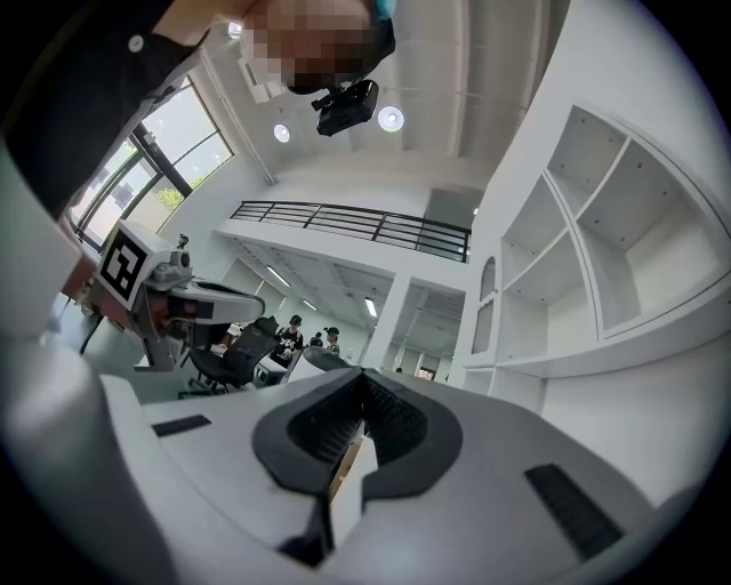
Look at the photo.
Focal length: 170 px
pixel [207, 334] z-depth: 0.6 ft
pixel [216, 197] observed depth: 12.0 ft
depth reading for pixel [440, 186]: 10.9 ft
